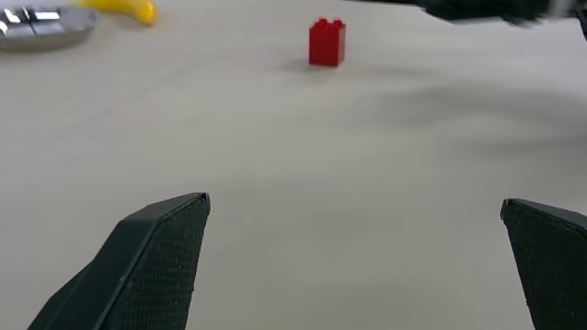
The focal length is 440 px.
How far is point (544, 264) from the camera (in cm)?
8.4
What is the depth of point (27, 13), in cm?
54.7
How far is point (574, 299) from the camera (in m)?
0.07
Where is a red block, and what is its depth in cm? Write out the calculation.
Position in the image: (328, 36)
Endpoints: (327, 20), (327, 66)
Apparent span = 66 - 20 = 46 px
Physical span ~ 4.7 cm
Distance = focal length * physical span / apparent span = 440 * 4.7 / 46 = 45.0 cm
